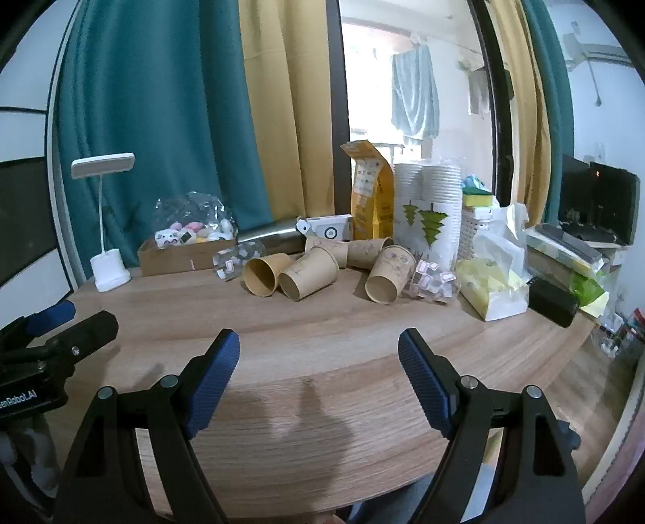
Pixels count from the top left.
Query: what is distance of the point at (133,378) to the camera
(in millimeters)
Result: 227
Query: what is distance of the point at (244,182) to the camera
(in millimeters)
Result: 549
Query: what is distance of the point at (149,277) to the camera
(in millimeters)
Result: 510
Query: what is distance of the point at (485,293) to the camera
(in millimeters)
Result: 301
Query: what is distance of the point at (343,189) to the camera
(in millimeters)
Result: 702
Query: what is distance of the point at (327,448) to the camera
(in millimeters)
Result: 171
